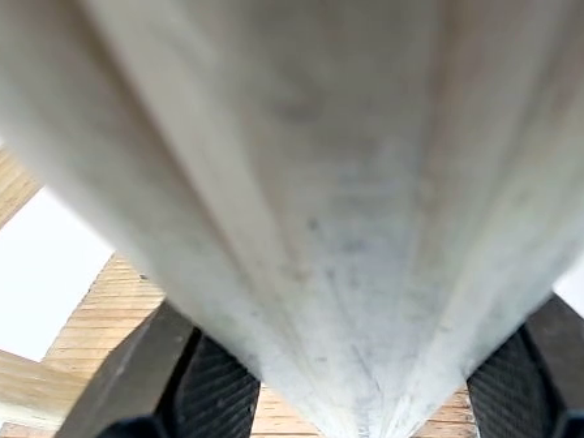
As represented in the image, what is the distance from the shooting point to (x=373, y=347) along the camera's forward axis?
6.3 cm

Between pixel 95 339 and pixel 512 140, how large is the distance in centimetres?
22.7

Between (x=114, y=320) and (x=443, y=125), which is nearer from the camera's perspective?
(x=443, y=125)

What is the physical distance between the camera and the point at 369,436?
9.8 cm

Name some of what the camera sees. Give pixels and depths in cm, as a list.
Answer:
- leg (338,136): 3.8 cm

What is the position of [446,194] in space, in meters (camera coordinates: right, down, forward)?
(0.017, -0.003, 0.042)

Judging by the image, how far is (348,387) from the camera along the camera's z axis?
73 mm

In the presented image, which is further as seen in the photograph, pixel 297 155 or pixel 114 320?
pixel 114 320

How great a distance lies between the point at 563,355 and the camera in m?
0.054

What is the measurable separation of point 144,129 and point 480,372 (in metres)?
0.071

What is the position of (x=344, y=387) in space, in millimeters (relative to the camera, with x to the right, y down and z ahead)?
(10, 32, 74)

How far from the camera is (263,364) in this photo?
0.073 metres

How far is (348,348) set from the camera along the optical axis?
0.064 meters

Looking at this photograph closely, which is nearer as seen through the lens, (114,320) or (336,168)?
(336,168)

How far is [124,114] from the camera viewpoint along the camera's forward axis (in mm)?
42

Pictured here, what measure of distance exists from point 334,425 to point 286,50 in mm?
90

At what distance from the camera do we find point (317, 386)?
2.97 inches

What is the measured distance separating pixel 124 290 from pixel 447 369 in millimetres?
206
